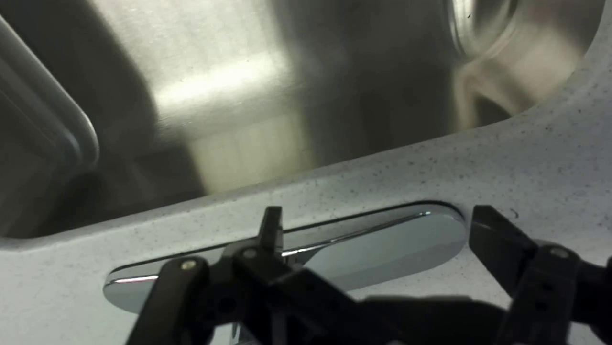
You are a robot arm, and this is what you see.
[request] What distance is point (428,161) from the camera at (metres)? Leave out the unit.
[reply] 0.194
[request] Is point (14,279) set back farther from the camera than point (56,74)? Yes or no?
[reply] no
[request] Find the distance between point (79,288) and the camera. Measure in metres. Leave out the unit.
[reply] 0.264
